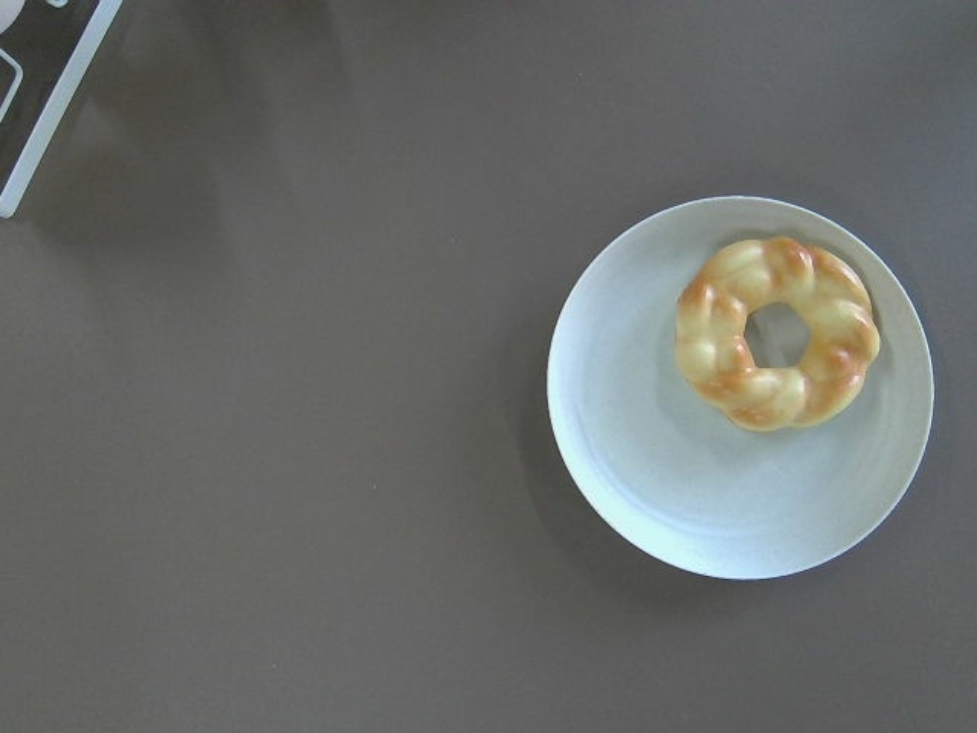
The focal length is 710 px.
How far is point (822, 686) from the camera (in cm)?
37.7
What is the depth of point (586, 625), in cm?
38.6
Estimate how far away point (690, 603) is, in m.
0.385
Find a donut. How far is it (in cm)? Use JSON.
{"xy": [754, 274], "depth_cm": 37.0}
